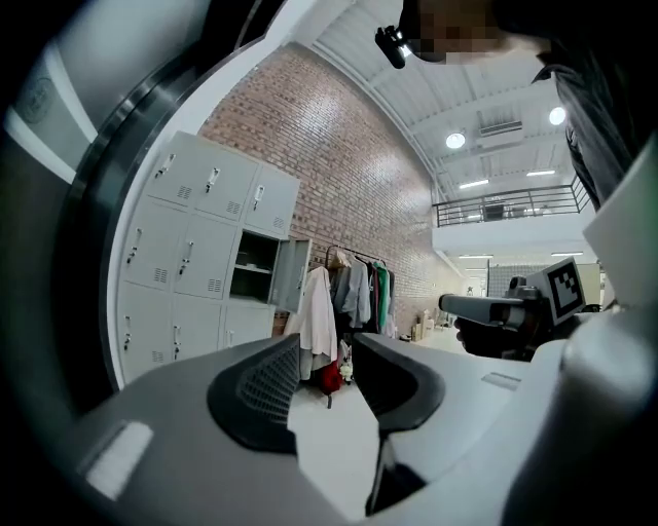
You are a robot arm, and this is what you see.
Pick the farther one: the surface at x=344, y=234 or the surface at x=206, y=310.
the surface at x=344, y=234
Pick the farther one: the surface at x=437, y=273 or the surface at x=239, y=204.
the surface at x=437, y=273
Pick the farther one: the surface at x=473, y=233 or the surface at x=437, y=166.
the surface at x=437, y=166
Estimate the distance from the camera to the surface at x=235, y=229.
approx. 0.79 m
